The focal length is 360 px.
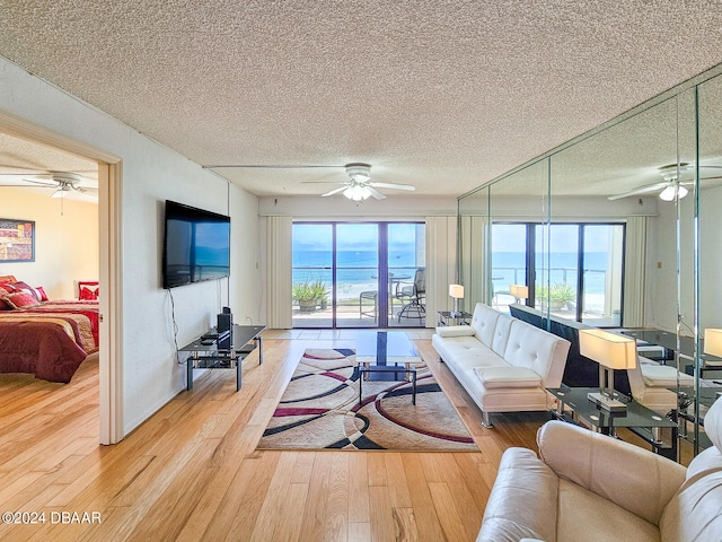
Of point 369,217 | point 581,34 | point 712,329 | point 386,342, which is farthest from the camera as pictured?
point 369,217

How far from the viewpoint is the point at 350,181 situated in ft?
15.1

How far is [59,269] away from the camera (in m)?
6.46

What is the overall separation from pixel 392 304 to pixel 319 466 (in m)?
4.47

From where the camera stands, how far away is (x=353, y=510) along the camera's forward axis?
1.99 metres

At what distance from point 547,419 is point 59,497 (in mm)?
3483

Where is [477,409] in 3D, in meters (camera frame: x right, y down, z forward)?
(1.06, 1.26, 3.30)

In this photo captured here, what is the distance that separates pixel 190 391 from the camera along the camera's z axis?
370cm

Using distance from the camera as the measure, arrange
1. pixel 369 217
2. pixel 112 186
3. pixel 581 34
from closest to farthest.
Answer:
1. pixel 581 34
2. pixel 112 186
3. pixel 369 217

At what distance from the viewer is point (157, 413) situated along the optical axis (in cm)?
317

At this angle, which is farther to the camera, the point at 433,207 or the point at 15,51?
the point at 433,207

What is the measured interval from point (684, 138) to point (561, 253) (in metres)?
1.53

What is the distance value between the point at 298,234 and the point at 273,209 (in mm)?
623

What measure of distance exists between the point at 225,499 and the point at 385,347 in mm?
2250

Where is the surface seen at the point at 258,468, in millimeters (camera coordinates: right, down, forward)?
(-669, 1291, 2379)

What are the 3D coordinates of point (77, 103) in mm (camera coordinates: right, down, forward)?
(-1789, -1056, 2287)

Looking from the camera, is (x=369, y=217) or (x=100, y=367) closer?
(x=100, y=367)

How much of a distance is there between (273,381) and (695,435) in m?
3.43

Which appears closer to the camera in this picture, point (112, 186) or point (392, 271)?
point (112, 186)

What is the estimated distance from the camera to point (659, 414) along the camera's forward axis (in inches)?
88.3

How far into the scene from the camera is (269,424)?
2.98m

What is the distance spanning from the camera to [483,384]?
293 centimetres

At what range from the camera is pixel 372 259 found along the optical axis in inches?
261
